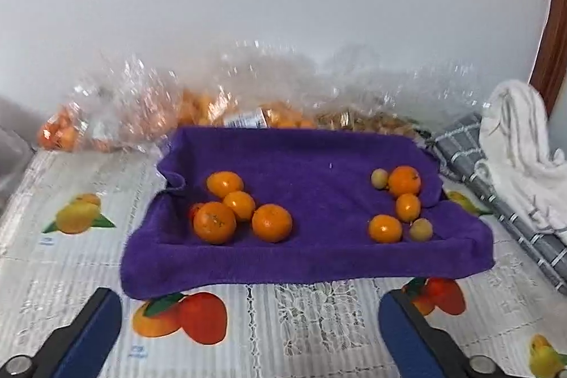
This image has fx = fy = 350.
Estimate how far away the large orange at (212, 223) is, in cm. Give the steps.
Physical size: about 4.1 cm
Endpoints: (193, 223), (235, 223)
Apparent size = 235 - 193 = 42 px
Distance = focal length * physical size / apparent size = 350 * 4.1 / 42 = 34.2 cm
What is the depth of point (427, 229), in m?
0.343
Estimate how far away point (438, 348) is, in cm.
7.4
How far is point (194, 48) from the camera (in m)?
0.505
